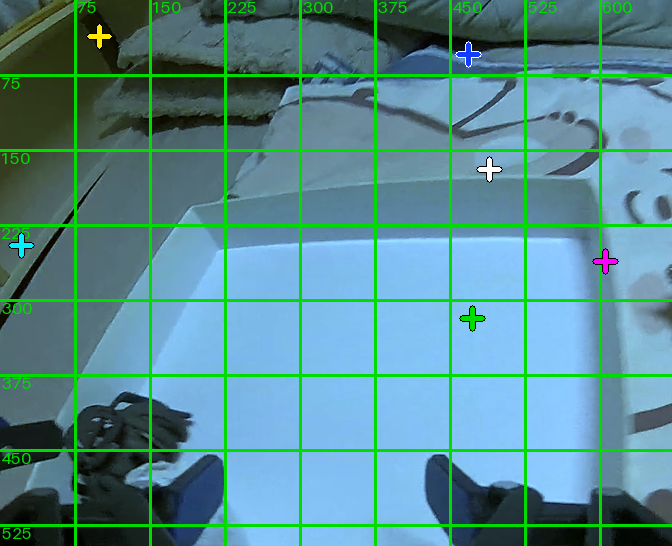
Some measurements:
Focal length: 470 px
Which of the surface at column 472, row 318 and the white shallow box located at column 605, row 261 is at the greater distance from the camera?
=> the surface at column 472, row 318
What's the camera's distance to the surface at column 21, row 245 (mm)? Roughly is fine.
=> about 583 mm
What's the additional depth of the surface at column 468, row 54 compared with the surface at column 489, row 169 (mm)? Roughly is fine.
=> about 223 mm
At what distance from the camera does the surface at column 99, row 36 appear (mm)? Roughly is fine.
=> about 911 mm
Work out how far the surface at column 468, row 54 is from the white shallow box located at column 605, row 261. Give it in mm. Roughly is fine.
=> about 481 mm
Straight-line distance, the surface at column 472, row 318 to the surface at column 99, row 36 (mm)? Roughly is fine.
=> about 1079 mm
